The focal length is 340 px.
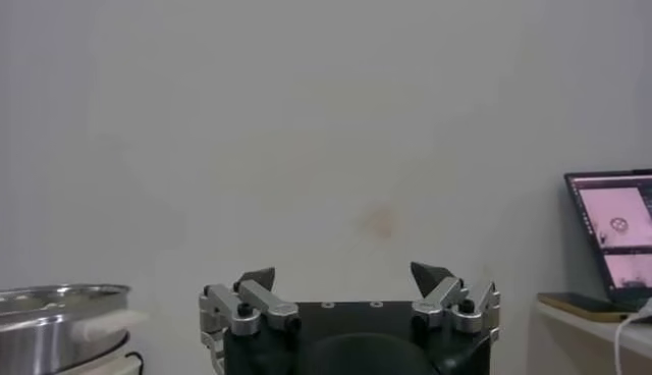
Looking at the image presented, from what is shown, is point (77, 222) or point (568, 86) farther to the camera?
point (77, 222)

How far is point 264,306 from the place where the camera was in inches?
6.11

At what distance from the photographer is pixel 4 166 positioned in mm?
754

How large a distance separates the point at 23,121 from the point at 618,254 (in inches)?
48.98

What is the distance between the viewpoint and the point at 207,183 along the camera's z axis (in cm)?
70.8

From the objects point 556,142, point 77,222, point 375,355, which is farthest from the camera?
point 77,222

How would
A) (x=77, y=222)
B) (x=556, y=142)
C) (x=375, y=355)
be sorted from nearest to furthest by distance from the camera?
(x=375, y=355) < (x=556, y=142) < (x=77, y=222)

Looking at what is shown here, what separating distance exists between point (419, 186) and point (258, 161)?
0.332m

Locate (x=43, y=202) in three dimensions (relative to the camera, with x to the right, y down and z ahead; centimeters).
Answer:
(-63.9, 1.9, 74.3)

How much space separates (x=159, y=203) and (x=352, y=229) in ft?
1.374

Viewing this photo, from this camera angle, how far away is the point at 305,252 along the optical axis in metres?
0.681

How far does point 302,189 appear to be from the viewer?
688 mm

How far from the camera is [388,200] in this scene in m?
0.671

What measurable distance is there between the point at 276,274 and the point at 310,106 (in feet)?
1.153

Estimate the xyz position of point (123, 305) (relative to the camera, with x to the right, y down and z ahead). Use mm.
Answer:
(-280, 152, 454)

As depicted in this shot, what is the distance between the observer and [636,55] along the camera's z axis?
2.143ft

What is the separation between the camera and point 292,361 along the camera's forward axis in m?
0.128

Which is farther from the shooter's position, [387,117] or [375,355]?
[387,117]

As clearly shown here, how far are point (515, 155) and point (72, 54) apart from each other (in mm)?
977

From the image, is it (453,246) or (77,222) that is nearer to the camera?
(453,246)

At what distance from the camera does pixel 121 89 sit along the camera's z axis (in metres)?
0.734

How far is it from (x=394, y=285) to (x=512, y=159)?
340 millimetres

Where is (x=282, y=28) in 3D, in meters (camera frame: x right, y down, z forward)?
(-0.097, -0.349, 0.705)
